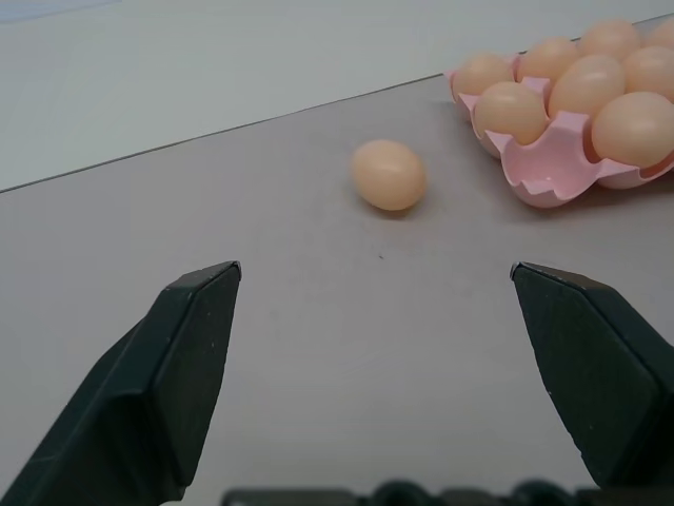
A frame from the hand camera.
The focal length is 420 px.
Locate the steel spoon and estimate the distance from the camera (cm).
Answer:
I can't spot any steel spoon.
